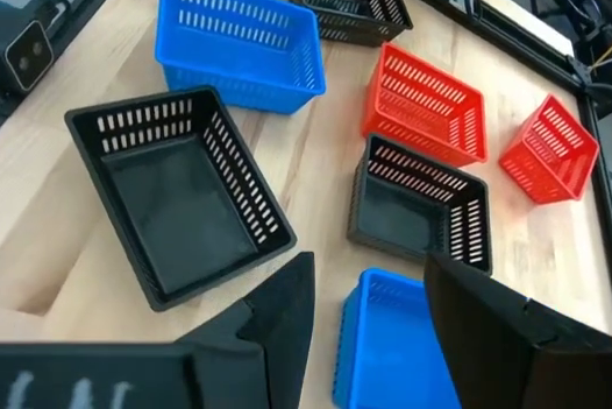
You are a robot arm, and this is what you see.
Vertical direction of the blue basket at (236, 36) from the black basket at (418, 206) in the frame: up
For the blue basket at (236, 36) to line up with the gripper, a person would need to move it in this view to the right.
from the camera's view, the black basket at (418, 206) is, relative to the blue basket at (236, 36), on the right.
